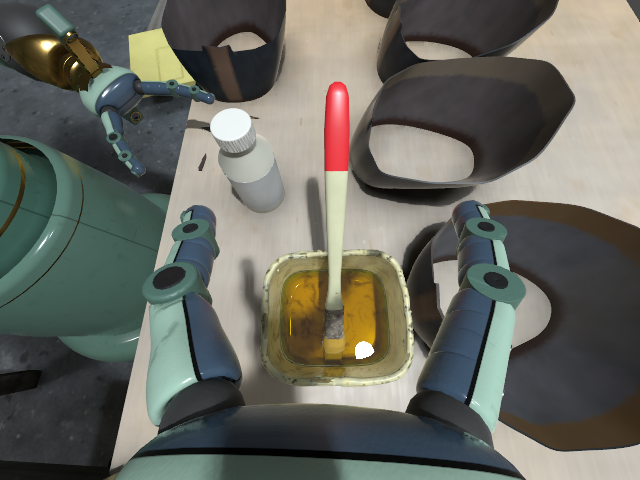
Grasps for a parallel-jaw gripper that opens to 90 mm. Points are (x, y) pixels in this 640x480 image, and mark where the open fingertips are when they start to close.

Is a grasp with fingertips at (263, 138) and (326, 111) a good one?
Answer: No

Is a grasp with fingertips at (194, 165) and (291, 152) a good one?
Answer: Yes

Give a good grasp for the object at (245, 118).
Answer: [[210, 169], [279, 140]]

